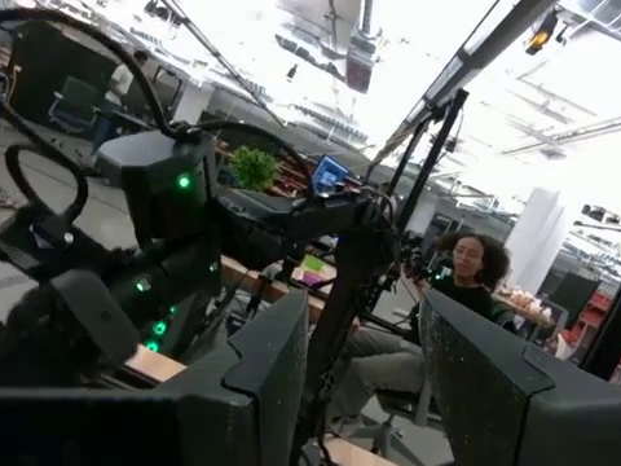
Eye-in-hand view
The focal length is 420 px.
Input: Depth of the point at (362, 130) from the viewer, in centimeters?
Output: about 532.8 cm
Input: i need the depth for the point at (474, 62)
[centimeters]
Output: about 250.6 cm
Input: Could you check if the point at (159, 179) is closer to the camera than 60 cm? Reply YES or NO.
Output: YES
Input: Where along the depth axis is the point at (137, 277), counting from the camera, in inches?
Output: about 11.7 in
